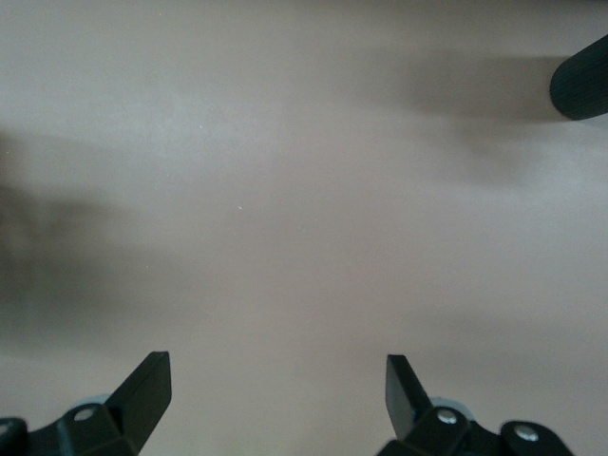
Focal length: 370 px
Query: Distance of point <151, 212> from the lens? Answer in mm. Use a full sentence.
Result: The camera depth at point <151, 212> is 605 mm.
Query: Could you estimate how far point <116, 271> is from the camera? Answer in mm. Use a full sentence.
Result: The distance between the camera and point <116, 271> comes out to 617 mm.
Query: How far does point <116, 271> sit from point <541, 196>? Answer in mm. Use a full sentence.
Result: The estimated distance from point <116, 271> to point <541, 196> is 698 mm.
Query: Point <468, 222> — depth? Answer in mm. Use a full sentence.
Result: Point <468, 222> has a depth from the camera of 576 mm.
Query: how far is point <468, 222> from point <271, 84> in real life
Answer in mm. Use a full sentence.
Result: A straight line from point <271, 84> to point <468, 222> would be 379 mm long.
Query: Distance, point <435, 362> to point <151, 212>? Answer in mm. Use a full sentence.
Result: Taking depth into account, point <435, 362> and point <151, 212> are 526 mm apart.
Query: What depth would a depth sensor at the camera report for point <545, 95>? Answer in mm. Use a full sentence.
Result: The camera depth at point <545, 95> is 554 mm.
